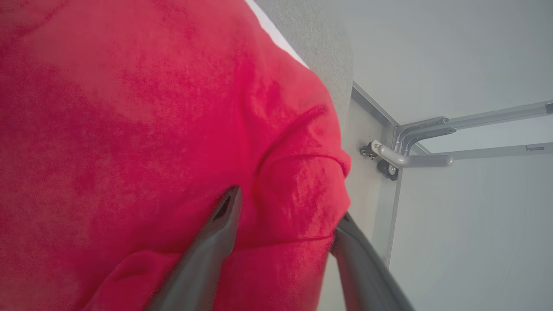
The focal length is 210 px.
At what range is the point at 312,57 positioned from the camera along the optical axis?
22.6 cm

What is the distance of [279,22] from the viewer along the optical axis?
0.200 meters

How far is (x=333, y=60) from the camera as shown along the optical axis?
0.254m

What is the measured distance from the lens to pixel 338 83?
0.838ft

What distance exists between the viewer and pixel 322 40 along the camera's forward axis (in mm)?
244

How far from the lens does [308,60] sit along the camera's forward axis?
0.221 m

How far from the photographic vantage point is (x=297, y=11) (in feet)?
0.727

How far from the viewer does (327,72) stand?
243 mm
